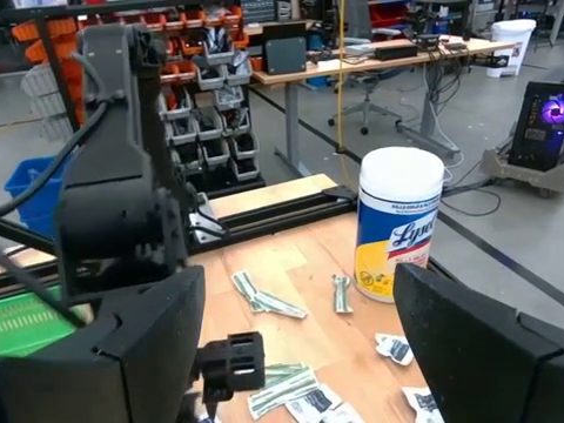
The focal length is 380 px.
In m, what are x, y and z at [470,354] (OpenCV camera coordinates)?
(0.036, 0.028, 0.075)

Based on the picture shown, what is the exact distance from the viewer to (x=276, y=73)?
7.240 feet

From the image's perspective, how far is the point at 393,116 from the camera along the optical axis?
355.0 cm

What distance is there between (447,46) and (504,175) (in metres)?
0.899

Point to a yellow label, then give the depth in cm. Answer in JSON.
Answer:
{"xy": [375, 266], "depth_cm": 55.0}

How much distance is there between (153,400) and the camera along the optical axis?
0.069 m

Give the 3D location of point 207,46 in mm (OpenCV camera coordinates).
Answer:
(-395, -871, 1998)

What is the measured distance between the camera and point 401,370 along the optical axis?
48.3 centimetres

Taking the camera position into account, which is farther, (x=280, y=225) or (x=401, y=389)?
(x=280, y=225)

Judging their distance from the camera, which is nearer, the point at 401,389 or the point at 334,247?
the point at 401,389

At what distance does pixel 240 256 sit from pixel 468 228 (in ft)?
5.816

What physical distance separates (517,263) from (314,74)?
1.433m

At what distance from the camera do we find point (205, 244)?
70.2 centimetres

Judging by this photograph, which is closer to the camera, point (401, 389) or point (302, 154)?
point (401, 389)

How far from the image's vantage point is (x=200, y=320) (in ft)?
0.322

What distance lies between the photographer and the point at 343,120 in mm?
3581

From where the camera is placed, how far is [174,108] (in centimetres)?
212.8

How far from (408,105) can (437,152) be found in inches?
43.89
